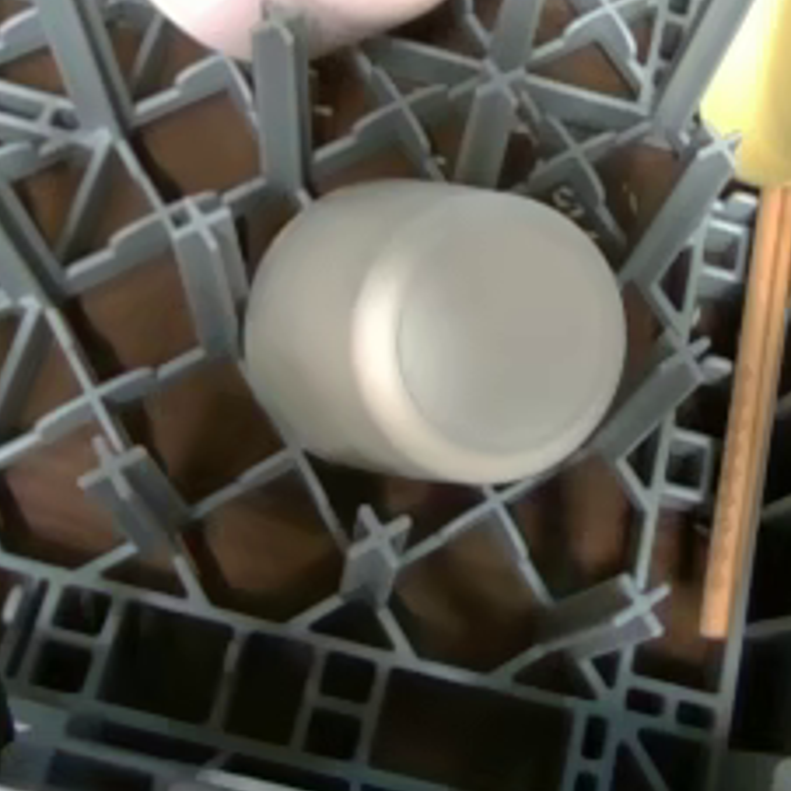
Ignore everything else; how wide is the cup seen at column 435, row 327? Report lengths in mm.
~57 mm.
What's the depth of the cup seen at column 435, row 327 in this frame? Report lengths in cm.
~21.6 cm.
